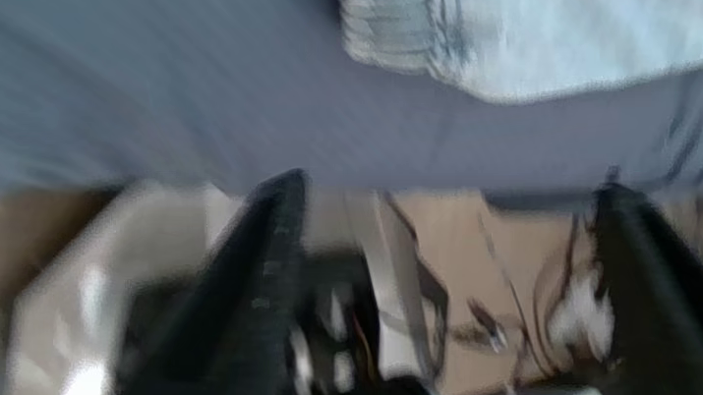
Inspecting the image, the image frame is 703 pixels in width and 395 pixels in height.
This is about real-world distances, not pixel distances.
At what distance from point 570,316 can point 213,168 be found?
1.26 meters

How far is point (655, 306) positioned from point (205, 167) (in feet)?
0.77

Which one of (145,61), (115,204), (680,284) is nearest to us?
(680,284)

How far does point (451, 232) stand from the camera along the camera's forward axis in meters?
1.14

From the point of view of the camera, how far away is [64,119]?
0.25m

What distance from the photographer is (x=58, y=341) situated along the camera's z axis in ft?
1.95

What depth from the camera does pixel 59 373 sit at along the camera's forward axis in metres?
0.60

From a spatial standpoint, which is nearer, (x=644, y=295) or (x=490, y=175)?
(x=644, y=295)

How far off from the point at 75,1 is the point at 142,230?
399 millimetres

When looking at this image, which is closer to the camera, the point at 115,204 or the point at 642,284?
the point at 642,284

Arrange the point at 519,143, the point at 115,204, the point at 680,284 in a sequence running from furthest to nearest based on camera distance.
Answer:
the point at 115,204 → the point at 519,143 → the point at 680,284

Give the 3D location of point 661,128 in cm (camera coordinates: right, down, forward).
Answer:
(21.9, -4.9, 44.2)

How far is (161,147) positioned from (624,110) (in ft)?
0.96

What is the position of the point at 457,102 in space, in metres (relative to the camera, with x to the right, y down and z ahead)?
(0.055, -0.049, 0.335)

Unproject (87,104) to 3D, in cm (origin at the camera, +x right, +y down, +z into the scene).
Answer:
(-9.9, -3.5, 24.9)

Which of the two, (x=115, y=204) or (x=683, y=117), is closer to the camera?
(x=683, y=117)

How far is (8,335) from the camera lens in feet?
1.90

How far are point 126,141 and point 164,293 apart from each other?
0.39m

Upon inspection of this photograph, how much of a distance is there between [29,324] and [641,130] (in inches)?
20.78

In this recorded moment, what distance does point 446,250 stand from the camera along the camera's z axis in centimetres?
114.0

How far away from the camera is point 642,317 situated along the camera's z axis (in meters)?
0.10

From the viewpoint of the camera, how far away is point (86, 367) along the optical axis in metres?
0.61

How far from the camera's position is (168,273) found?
2.066 feet
